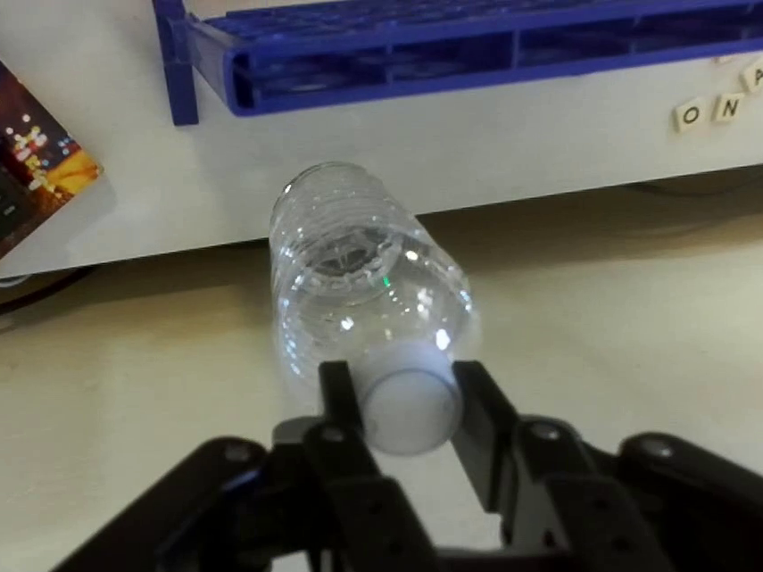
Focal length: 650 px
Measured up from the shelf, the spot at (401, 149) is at 0 millimetres.
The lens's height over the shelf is 420 millimetres.
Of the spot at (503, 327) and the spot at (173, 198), the spot at (503, 327) is higher.
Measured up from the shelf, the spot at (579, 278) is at 16 millimetres.
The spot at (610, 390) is 152 millimetres above the shelf.
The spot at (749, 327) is 111 millimetres above the shelf.
